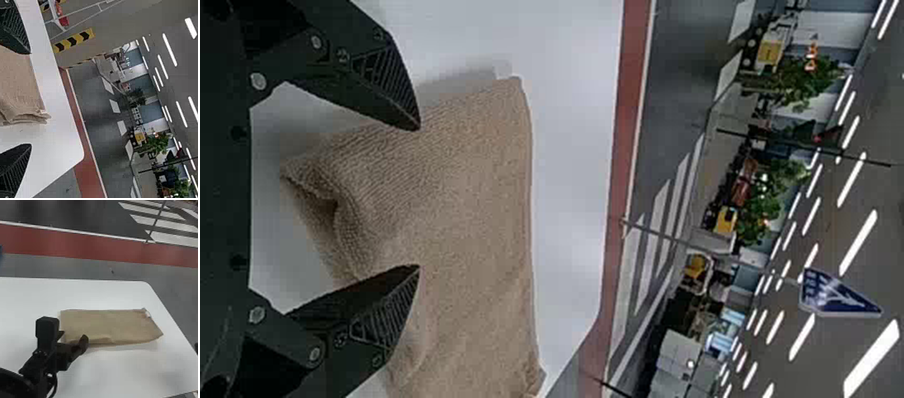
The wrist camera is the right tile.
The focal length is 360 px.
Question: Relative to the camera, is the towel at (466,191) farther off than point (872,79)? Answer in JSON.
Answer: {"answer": false}

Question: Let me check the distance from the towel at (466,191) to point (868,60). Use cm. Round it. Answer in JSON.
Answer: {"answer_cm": 1290}

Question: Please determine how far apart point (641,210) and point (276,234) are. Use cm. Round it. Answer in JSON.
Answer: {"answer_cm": 414}

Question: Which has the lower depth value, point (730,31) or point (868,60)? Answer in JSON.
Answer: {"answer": "point (730,31)"}

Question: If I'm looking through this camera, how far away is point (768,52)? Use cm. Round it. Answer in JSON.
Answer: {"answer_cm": 721}

